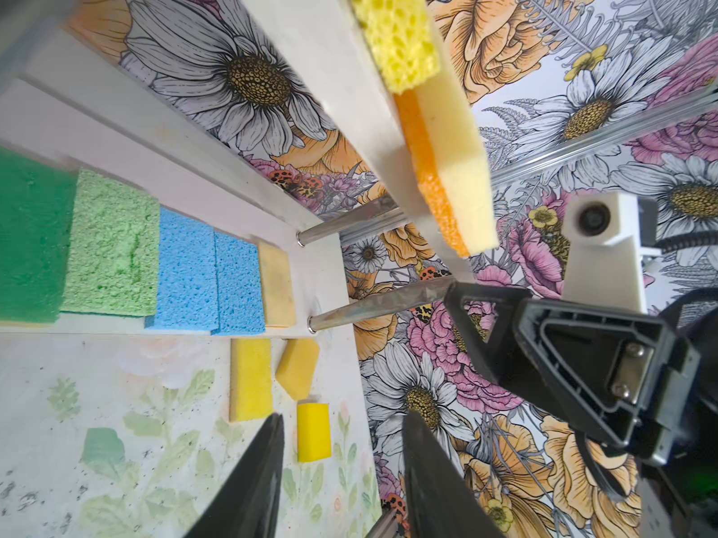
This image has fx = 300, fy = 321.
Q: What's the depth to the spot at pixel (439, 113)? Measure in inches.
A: Approximately 3.8 inches.
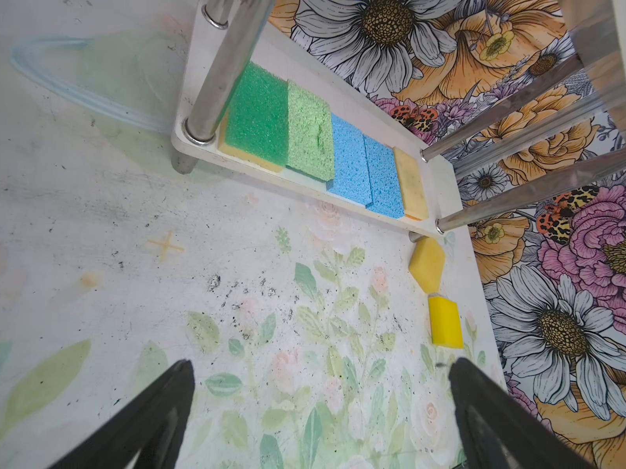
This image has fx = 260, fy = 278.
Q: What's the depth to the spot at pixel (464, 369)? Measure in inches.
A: Approximately 3.4 inches.
